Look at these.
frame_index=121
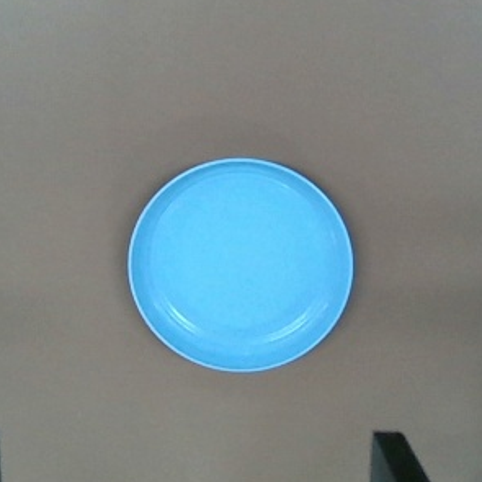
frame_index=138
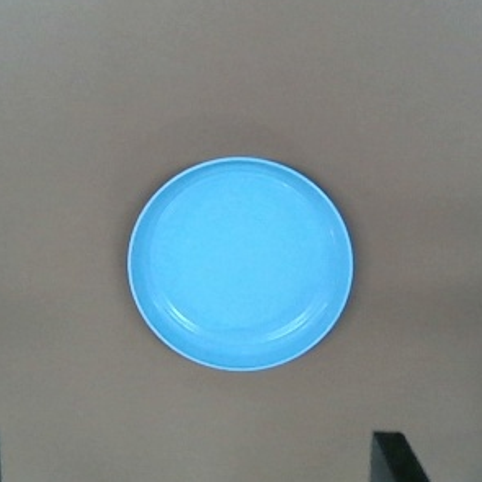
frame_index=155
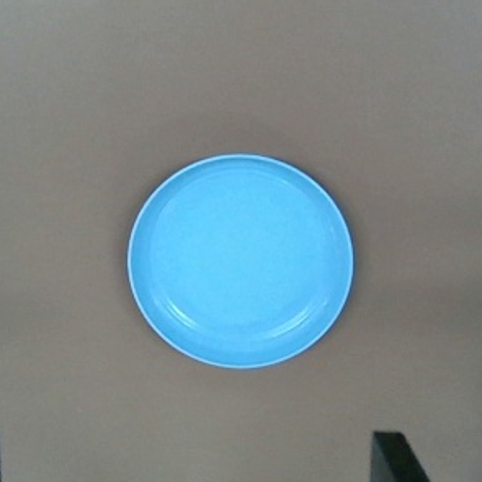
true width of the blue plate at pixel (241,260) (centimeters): 20
